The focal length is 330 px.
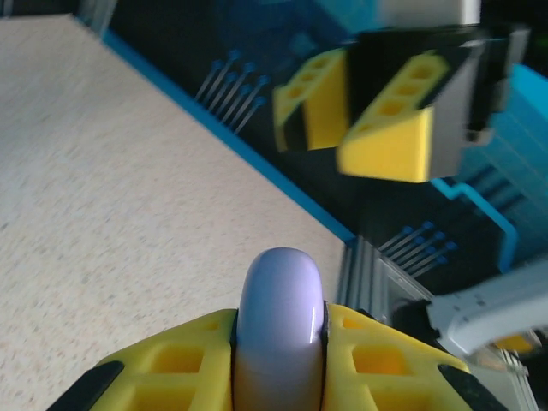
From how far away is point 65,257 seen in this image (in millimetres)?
358

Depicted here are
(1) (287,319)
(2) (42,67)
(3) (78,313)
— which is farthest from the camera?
(2) (42,67)

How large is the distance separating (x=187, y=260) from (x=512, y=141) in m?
0.591

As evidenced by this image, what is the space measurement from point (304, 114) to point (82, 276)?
314 millimetres

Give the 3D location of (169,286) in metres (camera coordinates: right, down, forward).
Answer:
(-0.129, 0.101, 0.412)

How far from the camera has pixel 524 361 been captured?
0.908 m

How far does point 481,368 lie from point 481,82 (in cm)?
79.7

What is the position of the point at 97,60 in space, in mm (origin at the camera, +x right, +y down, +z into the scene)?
(-318, -260, 593)

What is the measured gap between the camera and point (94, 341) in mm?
327

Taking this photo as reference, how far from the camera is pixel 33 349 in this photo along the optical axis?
0.295 m

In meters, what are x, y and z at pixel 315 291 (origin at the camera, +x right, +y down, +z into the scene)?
(0.010, 0.020, 0.077)

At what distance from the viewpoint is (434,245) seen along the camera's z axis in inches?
29.01

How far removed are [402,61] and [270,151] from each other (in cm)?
55.9

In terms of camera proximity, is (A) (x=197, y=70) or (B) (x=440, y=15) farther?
(A) (x=197, y=70)

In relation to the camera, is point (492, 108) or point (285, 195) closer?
point (492, 108)

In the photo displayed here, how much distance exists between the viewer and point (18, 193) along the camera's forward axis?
1.212 ft

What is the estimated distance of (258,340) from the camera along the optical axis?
68mm

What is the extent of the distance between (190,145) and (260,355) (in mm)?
576

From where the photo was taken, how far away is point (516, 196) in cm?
63.5

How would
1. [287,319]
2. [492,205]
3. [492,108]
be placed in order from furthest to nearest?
[492,205], [492,108], [287,319]

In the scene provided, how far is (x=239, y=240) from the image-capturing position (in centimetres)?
53.4

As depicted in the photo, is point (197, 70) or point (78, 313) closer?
point (78, 313)
